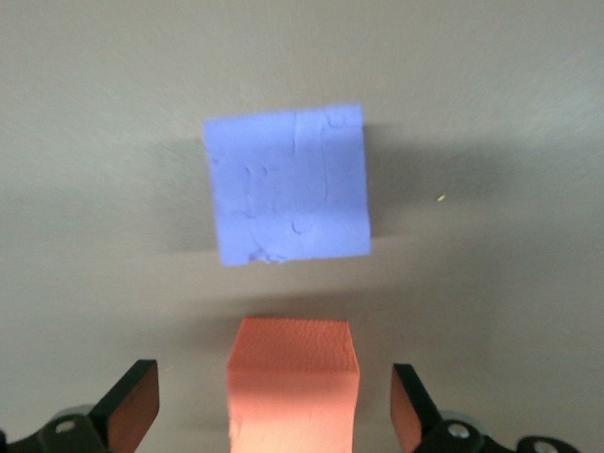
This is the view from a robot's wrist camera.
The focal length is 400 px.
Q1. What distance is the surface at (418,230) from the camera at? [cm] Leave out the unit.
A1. 21.9

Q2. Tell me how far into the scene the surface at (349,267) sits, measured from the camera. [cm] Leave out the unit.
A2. 22.1

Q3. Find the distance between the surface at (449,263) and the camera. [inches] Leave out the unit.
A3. 8.7

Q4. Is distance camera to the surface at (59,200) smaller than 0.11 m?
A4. Nope.

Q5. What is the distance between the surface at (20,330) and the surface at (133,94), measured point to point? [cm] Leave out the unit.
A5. 15.0

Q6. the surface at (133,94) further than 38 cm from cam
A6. Nope.

